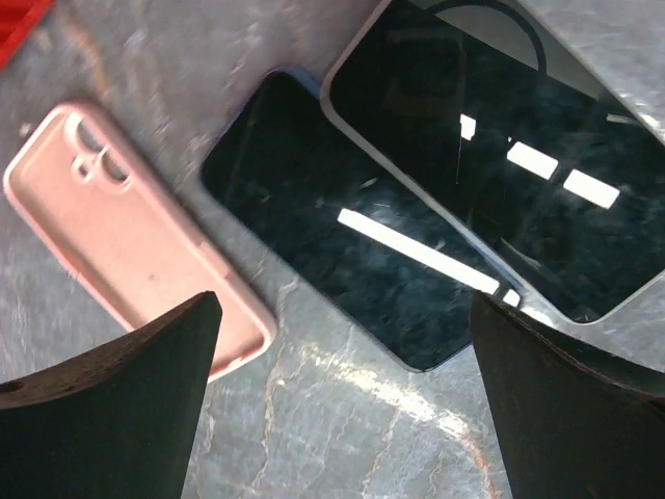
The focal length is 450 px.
Input: How far does the TCP still need to travel forward to reach the level of the pink phone case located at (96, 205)? Roughly is fine.
Output: 8 centimeters.
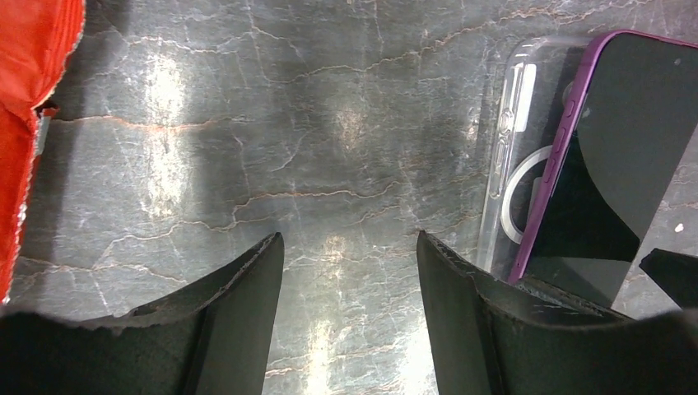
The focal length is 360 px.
Input: How far does the TCP still need to travel forward to reach the level of the phone case located at (544, 61)? Roughly is fine.
Output: 7 centimeters.
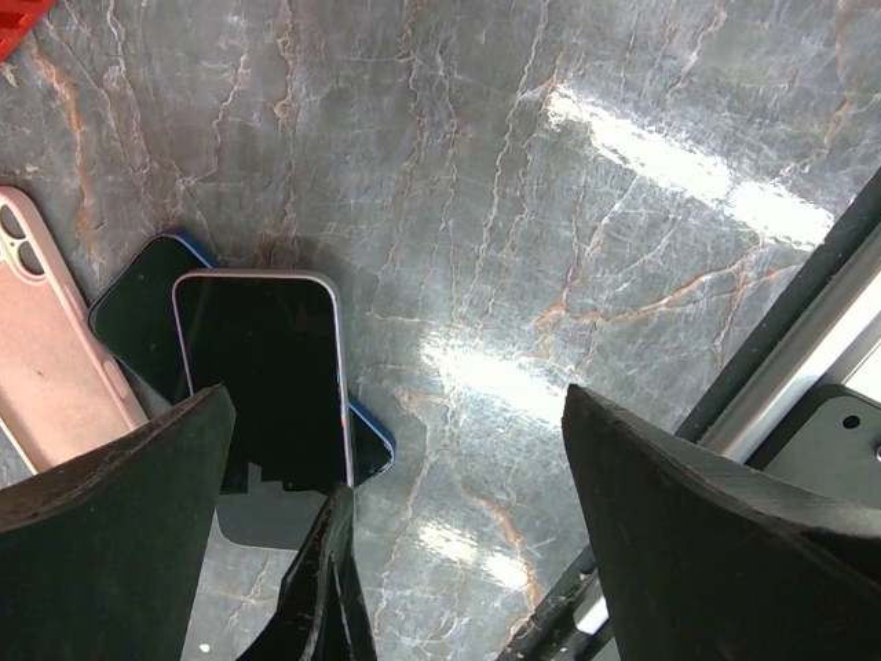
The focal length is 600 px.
Input: How far does the TCP still need to travel forward to reach the level of the blue-edged phone? Roughly is fine.
Output: 9 centimeters.
